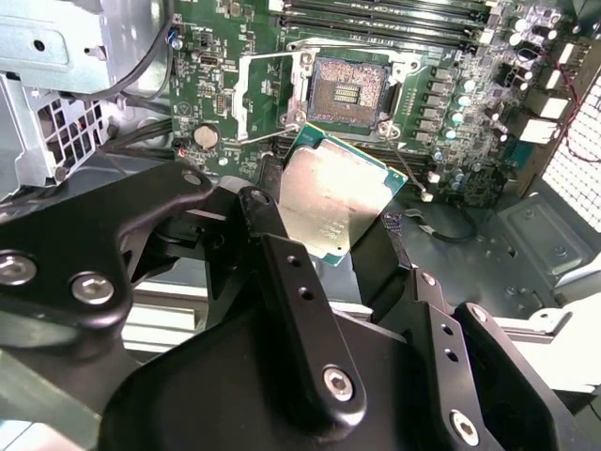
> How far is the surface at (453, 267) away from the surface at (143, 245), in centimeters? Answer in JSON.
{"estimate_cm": 25.4}
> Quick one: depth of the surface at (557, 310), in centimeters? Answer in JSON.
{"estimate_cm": 22.7}
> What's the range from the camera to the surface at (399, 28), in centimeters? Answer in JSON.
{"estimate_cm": 26.9}
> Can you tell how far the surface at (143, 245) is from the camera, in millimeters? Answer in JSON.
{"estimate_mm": 92}
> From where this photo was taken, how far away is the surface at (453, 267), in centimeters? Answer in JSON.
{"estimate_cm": 28.8}
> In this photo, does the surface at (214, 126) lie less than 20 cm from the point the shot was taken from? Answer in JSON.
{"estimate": false}
